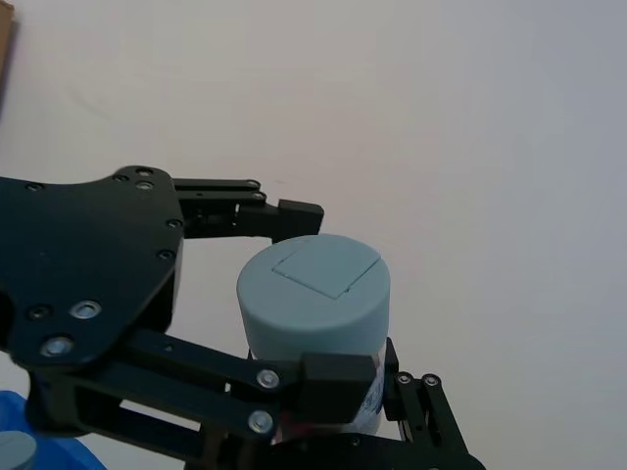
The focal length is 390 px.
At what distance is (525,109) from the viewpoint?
1.107ft

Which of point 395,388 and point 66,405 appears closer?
point 66,405

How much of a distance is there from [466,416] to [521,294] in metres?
0.126

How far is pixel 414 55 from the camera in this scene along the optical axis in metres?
0.374

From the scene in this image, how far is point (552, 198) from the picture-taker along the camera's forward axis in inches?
13.05

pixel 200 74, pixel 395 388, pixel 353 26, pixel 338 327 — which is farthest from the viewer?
pixel 200 74

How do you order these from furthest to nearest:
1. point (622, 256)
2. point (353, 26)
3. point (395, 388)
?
point (353, 26) → point (622, 256) → point (395, 388)

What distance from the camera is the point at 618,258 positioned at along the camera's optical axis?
0.314 meters

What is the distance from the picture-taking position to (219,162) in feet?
1.509

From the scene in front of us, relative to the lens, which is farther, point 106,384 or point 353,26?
point 353,26

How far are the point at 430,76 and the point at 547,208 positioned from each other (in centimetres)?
16.2

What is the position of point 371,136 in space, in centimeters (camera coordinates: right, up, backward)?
(6.1, 10.1, -39.2)

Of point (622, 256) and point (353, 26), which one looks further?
point (353, 26)

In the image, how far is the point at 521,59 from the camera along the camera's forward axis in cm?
33.8

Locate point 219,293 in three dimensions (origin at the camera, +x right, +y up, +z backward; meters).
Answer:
(-0.110, -0.069, -0.462)

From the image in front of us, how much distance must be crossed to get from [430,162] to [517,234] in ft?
0.337

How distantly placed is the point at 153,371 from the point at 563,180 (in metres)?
0.359

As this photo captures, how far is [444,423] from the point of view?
0.126 m

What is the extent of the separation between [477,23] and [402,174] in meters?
0.152

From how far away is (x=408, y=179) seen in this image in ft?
1.244

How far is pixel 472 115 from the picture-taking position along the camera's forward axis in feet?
1.165

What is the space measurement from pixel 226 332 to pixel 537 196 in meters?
0.357

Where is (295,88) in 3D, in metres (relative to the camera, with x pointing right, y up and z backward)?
(-0.018, 0.161, -0.423)
